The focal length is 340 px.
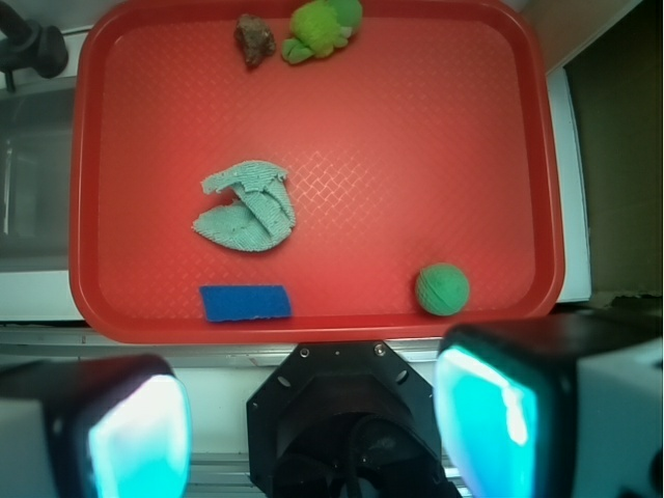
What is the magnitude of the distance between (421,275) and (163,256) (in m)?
0.23

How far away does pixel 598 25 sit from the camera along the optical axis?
247 millimetres

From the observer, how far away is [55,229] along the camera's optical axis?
324 mm

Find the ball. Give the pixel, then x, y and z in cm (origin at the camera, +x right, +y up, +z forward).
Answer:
(443, 289), at (11.0, -3.1, 29.1)

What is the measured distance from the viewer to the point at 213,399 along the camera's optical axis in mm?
314

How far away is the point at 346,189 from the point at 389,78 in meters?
0.12

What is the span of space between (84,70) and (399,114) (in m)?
0.30

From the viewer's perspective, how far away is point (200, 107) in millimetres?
321

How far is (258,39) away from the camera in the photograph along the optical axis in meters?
0.31

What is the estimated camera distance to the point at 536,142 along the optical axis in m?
0.31

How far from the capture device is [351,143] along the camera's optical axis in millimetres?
321

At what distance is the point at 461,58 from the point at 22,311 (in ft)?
1.66

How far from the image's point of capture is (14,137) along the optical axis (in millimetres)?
328

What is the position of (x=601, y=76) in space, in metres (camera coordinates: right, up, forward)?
(0.273, 0.170, 0.295)

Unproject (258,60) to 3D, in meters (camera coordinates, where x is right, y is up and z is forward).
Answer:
(-0.054, 0.183, 0.317)
